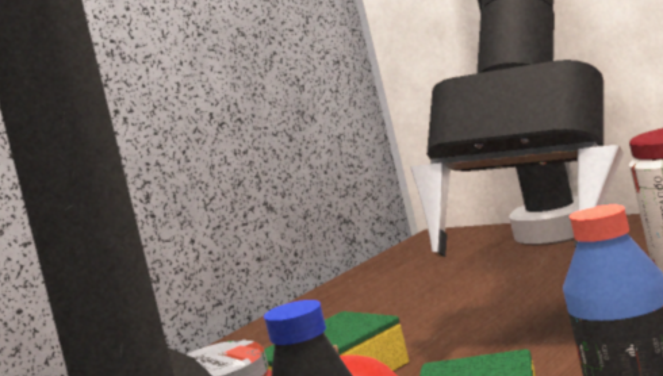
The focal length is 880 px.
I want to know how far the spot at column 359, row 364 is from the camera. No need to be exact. approximately 56 centimetres
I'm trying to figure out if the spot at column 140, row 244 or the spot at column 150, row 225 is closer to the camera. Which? the spot at column 140, row 244
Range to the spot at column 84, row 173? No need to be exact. approximately 31 centimetres
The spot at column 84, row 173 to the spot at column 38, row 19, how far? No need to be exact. approximately 6 centimetres
